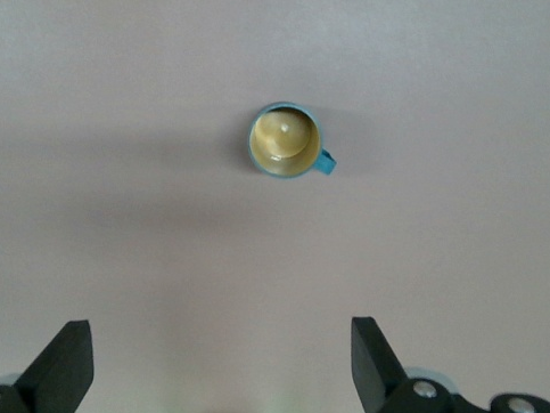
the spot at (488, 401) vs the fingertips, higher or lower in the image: Lower.
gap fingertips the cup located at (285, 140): 421 millimetres.
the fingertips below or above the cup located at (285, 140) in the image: Below.
